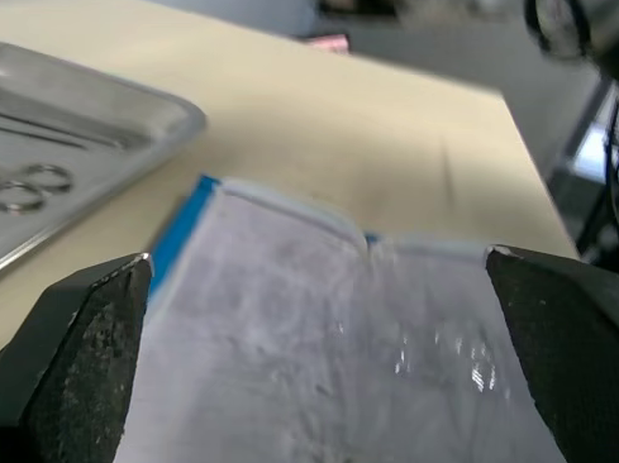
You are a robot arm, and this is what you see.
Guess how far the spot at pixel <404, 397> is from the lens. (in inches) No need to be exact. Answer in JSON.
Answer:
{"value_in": 7}
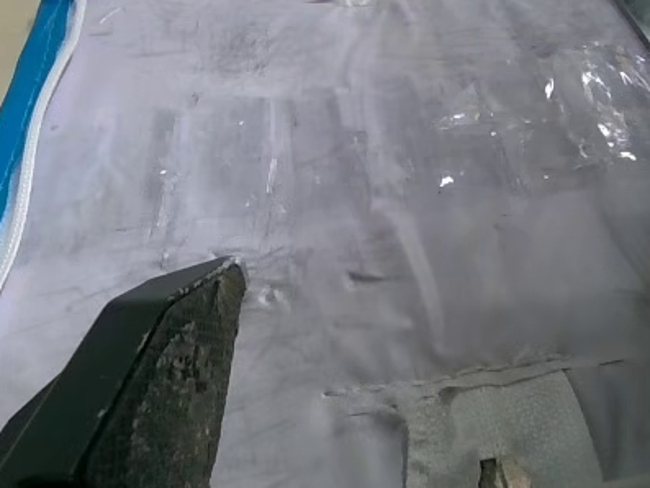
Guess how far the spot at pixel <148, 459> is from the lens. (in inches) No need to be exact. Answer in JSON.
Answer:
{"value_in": 3}
